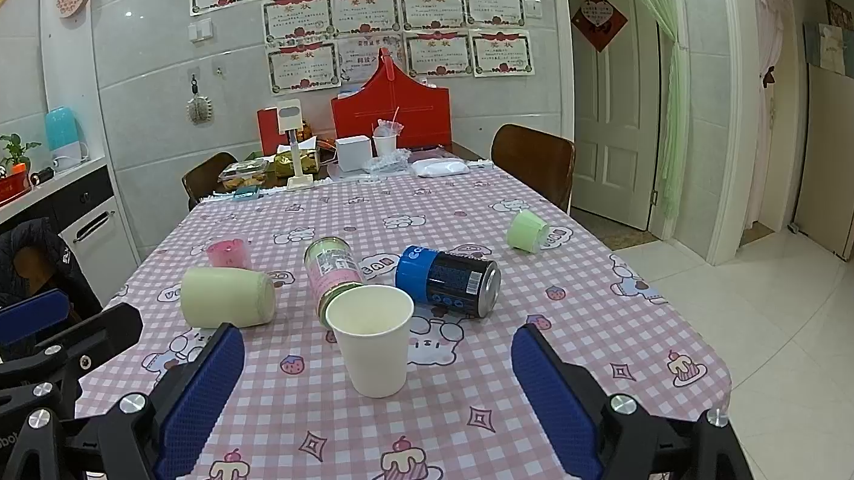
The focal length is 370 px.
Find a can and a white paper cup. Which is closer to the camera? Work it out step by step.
Can: at (463, 285), depth ≈ 39.4 cm
White paper cup: at (365, 317), depth ≈ 33.6 cm
Depths: 33.6 < 39.4
Closer: white paper cup
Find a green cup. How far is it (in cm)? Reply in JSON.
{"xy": [527, 230], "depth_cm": 51.6}
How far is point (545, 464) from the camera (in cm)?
22.5
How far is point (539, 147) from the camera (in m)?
1.007
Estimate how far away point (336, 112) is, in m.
1.263
